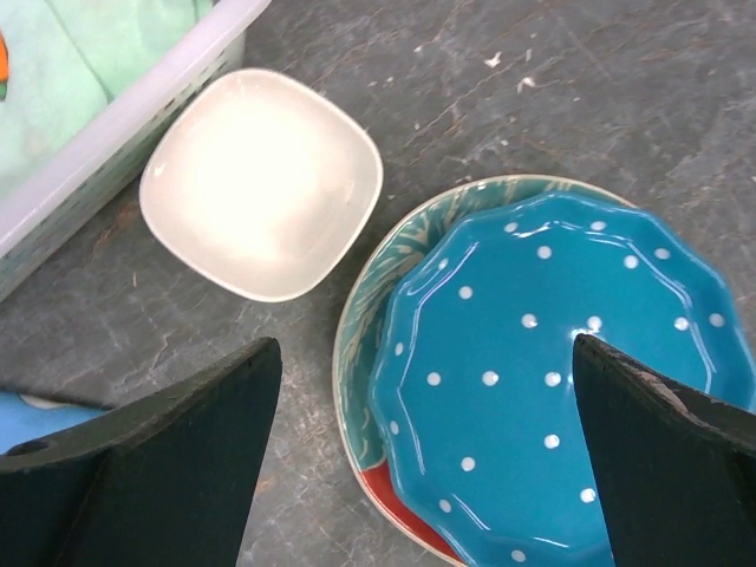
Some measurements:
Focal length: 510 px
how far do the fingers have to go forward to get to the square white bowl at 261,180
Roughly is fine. Looks like 0.14 m.
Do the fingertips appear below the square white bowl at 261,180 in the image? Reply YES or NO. YES.
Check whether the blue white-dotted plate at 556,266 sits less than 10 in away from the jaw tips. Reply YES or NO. YES
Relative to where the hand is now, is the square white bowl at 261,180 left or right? Left!
